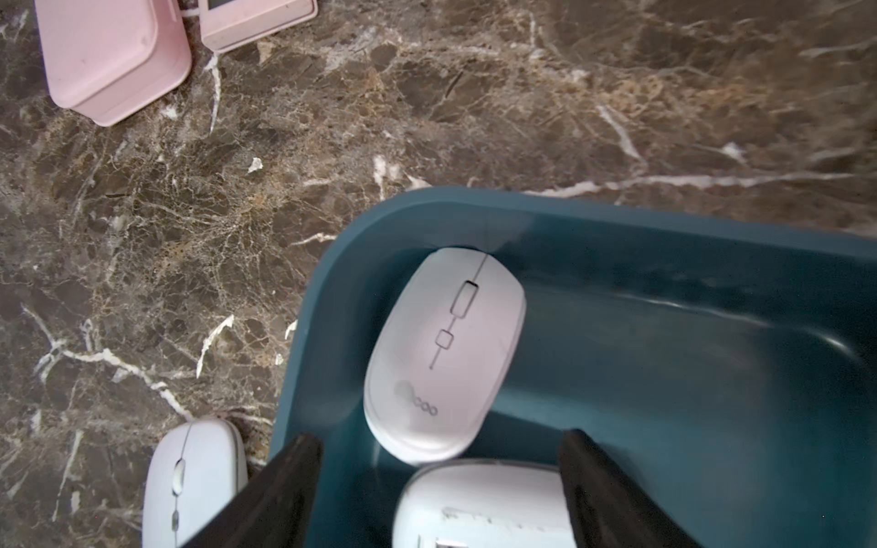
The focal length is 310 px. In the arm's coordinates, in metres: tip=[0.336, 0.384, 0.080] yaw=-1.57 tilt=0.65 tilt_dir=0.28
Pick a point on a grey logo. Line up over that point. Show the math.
Grey logo: pixel (405, 393)
Going straight down, the gripper lands at: (453, 419)
Error right in the picture ≈ -0.020 m
Error up in the picture ≈ 0.009 m
Picture right, in the arm's axes = (cos(yaw), sin(yaw)) = (cos(-1.57), sin(-1.57)) = (0.001, -1.000)
Picture up, in the arm's axes = (-sin(yaw), cos(yaw)) = (1.000, 0.001)
Move = error right × picture right + error up × picture up = -0.020 × (0.001, -1.000) + 0.009 × (1.000, 0.001) = (0.009, 0.020) m
Target = tip + move = (0.336, 0.384) + (0.009, 0.020) = (0.345, 0.404) m
Distance to move = √(0.009² + 0.020²) = 0.022 m
Already lined up (within 0.02 m)? 0.022 ≥ 0.02, so no
